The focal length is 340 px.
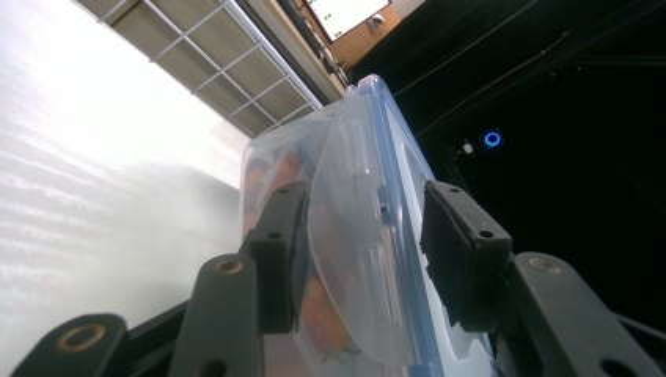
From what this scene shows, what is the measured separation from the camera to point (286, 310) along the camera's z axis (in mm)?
79

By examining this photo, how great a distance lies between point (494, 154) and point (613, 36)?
553mm

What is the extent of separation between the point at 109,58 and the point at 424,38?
189.6 cm

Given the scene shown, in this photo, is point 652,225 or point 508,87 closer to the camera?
point 652,225

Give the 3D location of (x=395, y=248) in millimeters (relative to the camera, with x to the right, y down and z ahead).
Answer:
(17, 17, 94)

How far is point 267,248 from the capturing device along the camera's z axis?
2.96 inches

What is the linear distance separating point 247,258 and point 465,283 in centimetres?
4.9

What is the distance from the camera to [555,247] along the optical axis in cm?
117.4

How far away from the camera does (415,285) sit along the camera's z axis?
92 mm

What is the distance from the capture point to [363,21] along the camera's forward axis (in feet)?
5.318

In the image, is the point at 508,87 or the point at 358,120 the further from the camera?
the point at 508,87

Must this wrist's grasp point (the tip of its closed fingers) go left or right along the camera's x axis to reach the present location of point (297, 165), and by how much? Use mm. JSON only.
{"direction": "left", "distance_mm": 25}

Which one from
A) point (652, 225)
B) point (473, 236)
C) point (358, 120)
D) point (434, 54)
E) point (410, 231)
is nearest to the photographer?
point (473, 236)

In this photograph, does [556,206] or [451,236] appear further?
[556,206]

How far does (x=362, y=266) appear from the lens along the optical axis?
9.9cm

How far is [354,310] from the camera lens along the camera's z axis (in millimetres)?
100

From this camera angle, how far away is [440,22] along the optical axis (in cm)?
175.7

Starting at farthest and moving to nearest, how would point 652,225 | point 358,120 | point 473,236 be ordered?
point 652,225 → point 358,120 → point 473,236

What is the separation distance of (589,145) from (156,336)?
4.897 ft

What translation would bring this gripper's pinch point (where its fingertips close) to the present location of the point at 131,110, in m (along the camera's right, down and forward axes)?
(-0.097, -0.040, 0.034)

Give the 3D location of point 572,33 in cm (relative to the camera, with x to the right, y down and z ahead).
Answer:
(87.4, -55.9, 122.2)

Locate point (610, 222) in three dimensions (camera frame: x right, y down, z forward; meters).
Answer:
(0.930, 0.115, 1.125)

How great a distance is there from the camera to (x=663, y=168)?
108.8 centimetres

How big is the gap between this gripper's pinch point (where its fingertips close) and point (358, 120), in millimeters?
31

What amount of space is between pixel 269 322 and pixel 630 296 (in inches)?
54.63

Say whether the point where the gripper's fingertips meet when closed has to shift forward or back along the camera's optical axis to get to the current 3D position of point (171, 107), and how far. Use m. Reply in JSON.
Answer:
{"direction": "forward", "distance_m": 0.058}

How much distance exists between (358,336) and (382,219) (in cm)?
3.4
